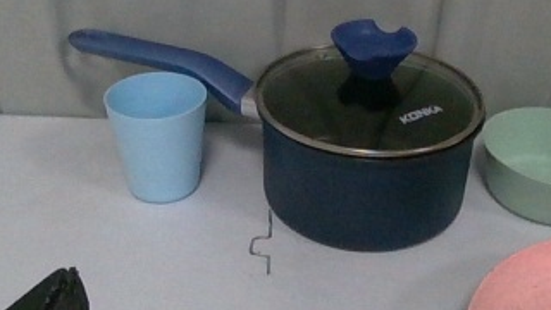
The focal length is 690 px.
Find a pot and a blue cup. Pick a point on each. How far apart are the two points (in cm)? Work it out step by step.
Pot: at (395, 173), depth ≈ 45.5 cm
Blue cup: at (148, 136), depth ≈ 49.8 cm
Gap in the image plane ≈ 17.3 cm
Depth gap = 49.8 - 45.5 = 4.3 cm
Total distance = sqrt(gap in the image plane^2 + depth gap^2) = sqrt(17.3^2 + 4.3^2) = 17.8 cm
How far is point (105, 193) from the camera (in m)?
0.553
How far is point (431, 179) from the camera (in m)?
0.470
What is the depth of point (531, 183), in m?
0.512
